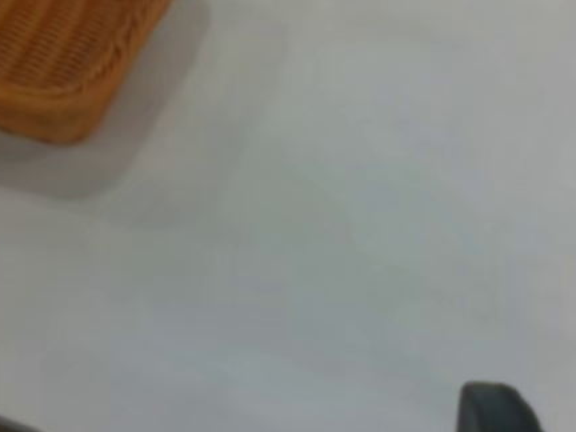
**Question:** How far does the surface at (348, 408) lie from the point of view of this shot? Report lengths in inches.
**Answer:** 17.7 in

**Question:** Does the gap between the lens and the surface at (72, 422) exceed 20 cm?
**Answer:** yes

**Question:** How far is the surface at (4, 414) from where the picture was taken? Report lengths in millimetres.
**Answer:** 423 mm

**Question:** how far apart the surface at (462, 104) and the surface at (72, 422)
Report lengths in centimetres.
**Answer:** 33.6 cm

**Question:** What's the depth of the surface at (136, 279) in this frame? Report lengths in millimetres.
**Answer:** 473 mm

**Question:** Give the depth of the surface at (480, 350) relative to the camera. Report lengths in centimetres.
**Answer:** 48.0 cm

